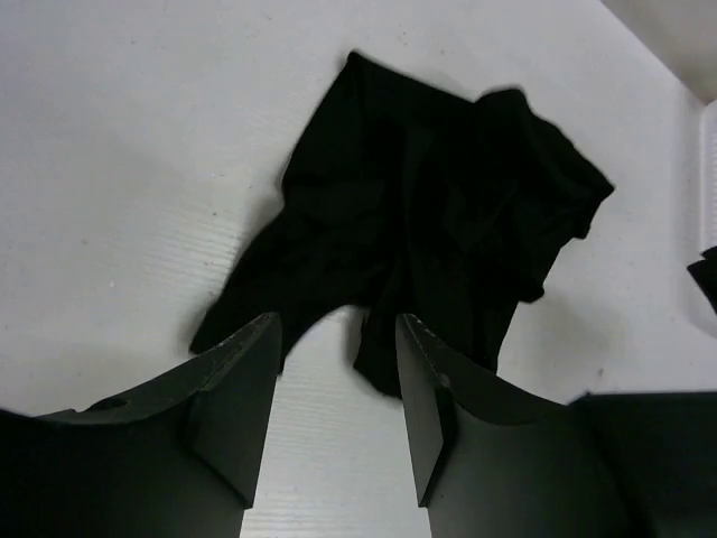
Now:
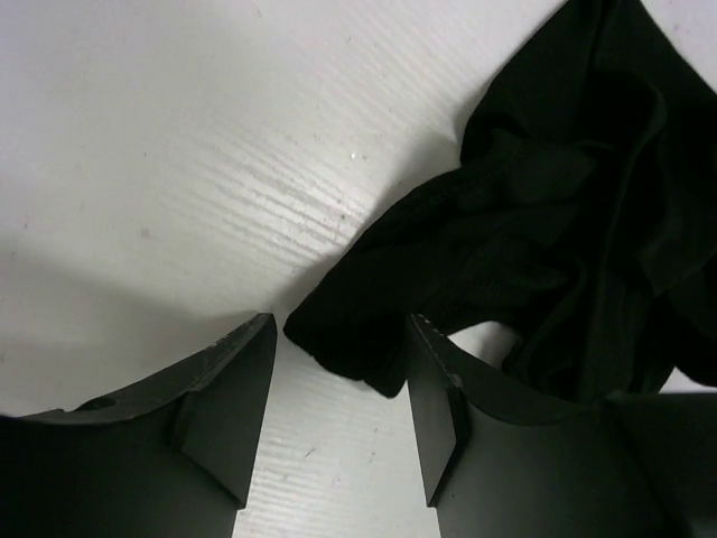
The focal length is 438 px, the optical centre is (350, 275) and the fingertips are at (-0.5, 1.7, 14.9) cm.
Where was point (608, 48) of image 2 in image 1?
[373, 100]
